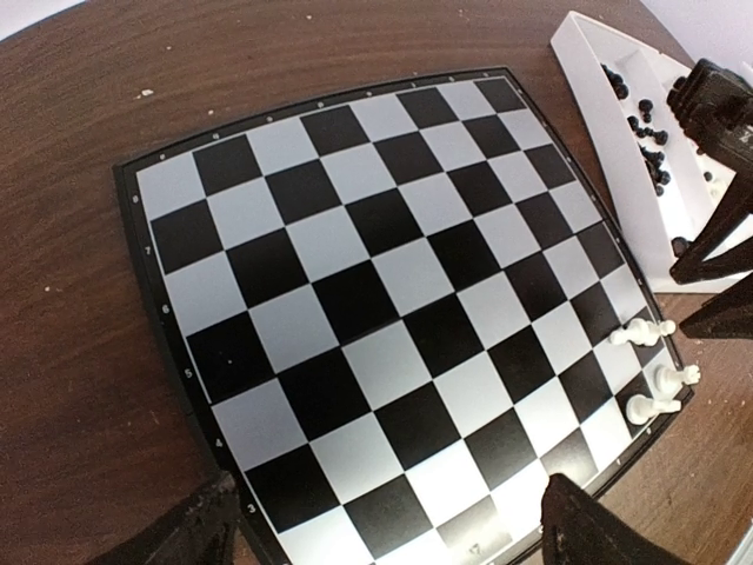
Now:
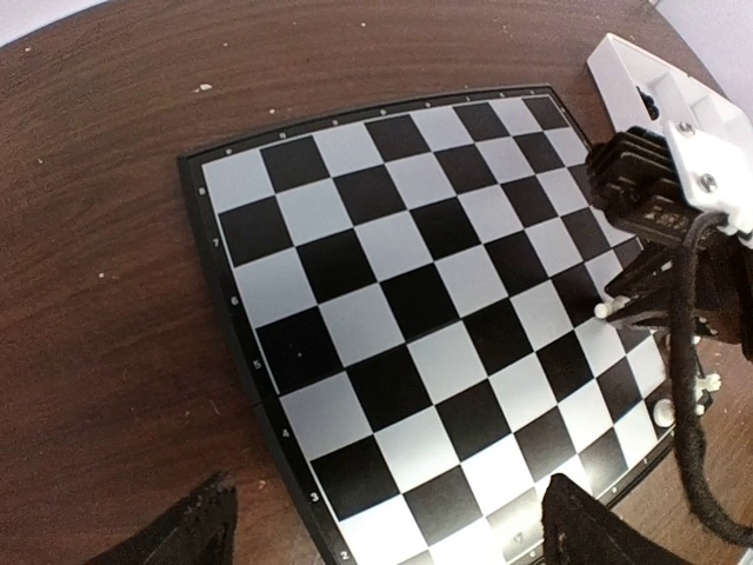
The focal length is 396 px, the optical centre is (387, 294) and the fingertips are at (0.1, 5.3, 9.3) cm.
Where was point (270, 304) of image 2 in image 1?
[200, 311]
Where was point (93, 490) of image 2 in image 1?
[46, 502]
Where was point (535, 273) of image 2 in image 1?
[486, 265]
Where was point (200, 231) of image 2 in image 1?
[133, 239]
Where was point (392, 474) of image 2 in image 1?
[331, 485]
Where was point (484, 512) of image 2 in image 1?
[434, 523]
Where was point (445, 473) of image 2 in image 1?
[388, 483]
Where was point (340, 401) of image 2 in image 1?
[272, 409]
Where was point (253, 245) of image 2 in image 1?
[184, 251]
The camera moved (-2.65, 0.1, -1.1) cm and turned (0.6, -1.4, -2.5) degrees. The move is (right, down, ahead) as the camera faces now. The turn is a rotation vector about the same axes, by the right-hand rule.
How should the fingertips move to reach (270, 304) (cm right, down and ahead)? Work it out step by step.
In image 1: (200, 311)
Lens distortion: too large to triangulate
Depth by eye ≈ 17.9 cm
Right of the camera ≈ -5.5 cm
Down from the camera ≈ 0.5 cm
From the fingertips = (right, down, depth) - fingertips = (-5.5, 0.5, 17.9) - (0.1, 5.3, 9.3) = (-5.6, -4.8, 8.6) cm
Between the fingers? no
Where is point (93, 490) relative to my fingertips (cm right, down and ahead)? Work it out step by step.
In image 1: (46, 502)
Lens distortion: too large to triangulate
Depth by eye ≈ 14.6 cm
Right of the camera ≈ -14.9 cm
Down from the camera ≈ 10.0 cm
From the fingertips = (right, down, depth) - fingertips = (-14.9, 10.0, 14.6) - (0.1, 5.3, 9.3) = (-15.0, 4.7, 5.3) cm
Between the fingers? no
